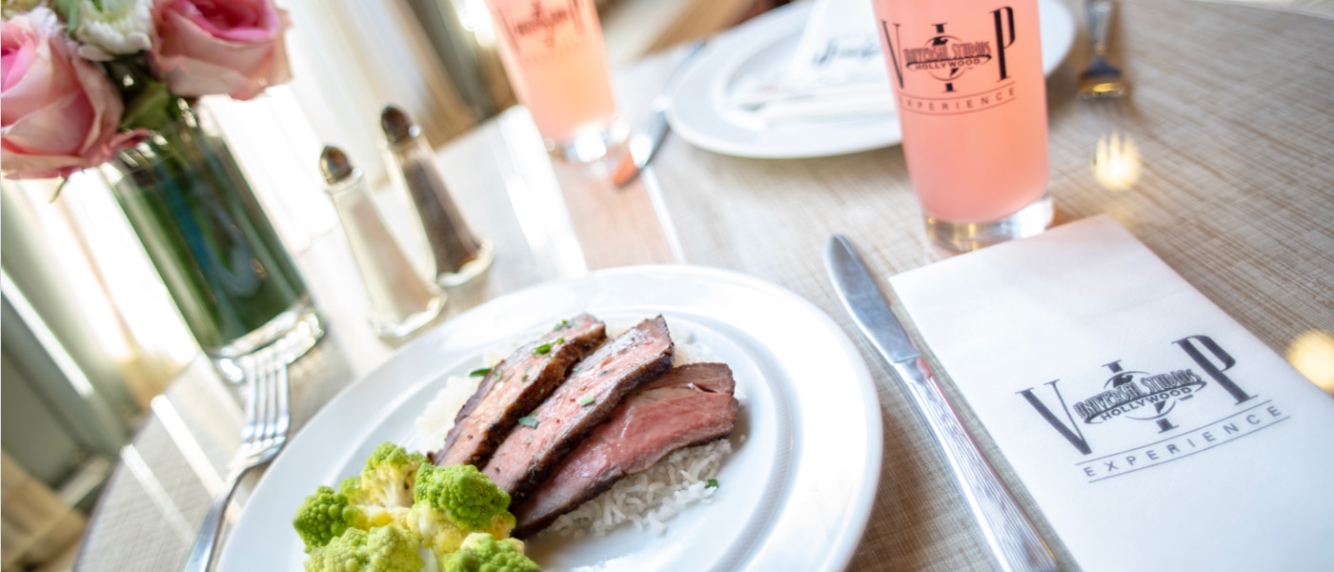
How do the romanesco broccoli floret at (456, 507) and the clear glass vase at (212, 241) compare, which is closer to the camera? romanesco broccoli floret
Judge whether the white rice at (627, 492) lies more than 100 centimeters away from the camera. no
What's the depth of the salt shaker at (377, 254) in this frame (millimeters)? 672
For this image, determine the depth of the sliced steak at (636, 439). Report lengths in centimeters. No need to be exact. 47
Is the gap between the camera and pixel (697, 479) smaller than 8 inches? no
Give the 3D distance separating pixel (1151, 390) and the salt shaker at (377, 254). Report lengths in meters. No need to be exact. 0.44
